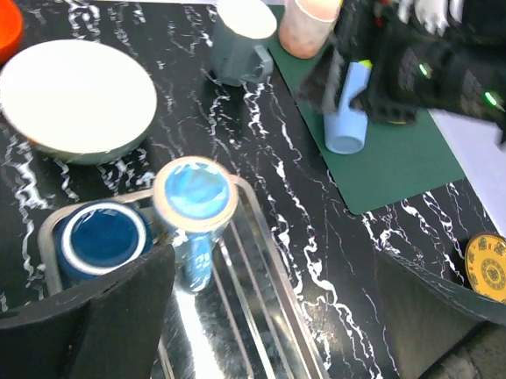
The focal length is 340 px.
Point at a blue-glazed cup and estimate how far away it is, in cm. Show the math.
Position in the image: (195, 190)
Edges: (167, 232), (236, 207)
Size in pixels = sqrt((236 - 167)^2 + (232 - 207)^2) = 73 px
True size: about 7.0 cm
Distance from the camera = focal length * true size / size in pixels = 340 * 7.0 / 73 = 32.6 cm
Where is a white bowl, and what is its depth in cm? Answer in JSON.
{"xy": [78, 96], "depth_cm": 38.6}
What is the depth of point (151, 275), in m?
0.119
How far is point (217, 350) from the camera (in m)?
0.395
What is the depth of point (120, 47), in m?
0.507
